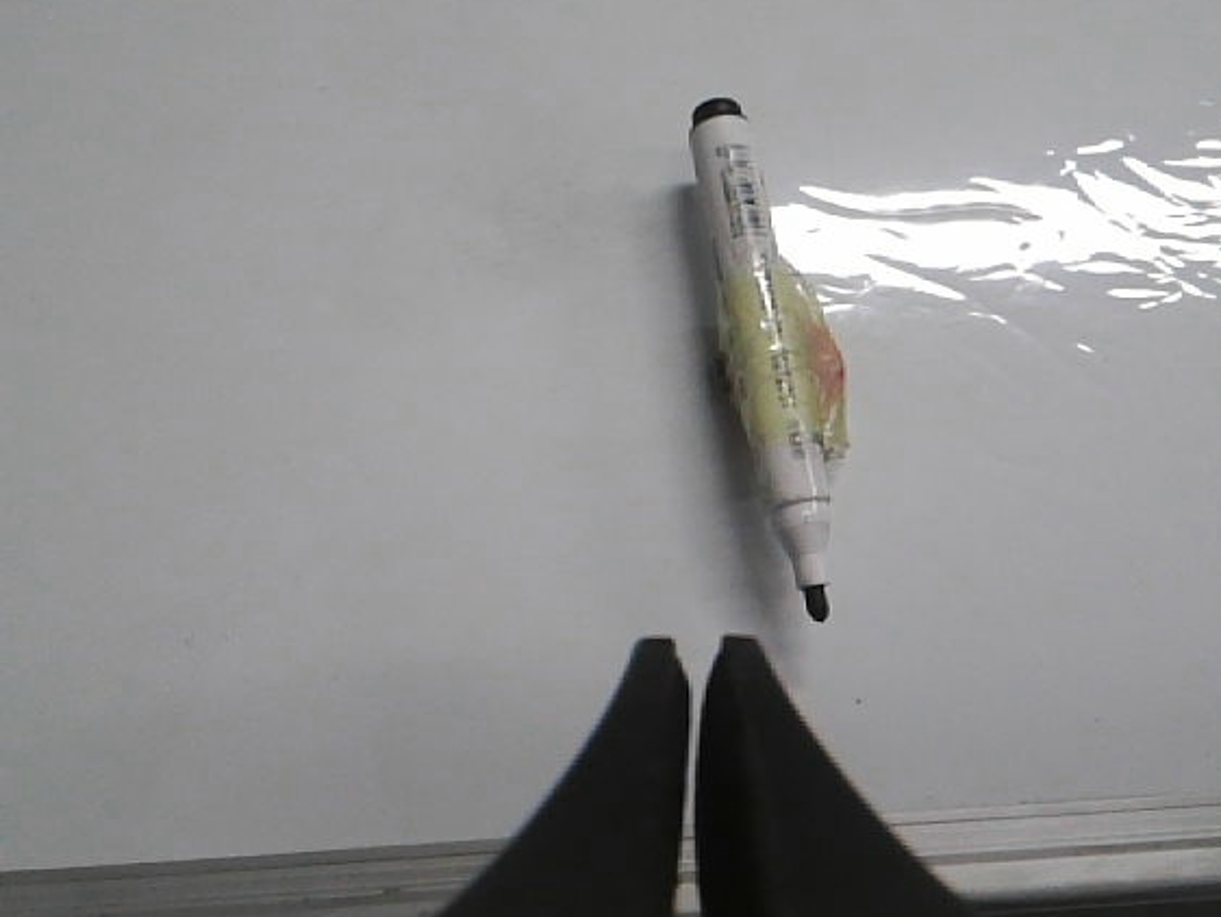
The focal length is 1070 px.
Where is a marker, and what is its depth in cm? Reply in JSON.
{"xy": [785, 366], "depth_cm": 24.4}
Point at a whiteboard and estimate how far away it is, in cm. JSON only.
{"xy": [370, 448], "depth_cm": 26.1}
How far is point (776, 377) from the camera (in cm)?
24.3
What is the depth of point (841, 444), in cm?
25.9
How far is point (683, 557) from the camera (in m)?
0.254
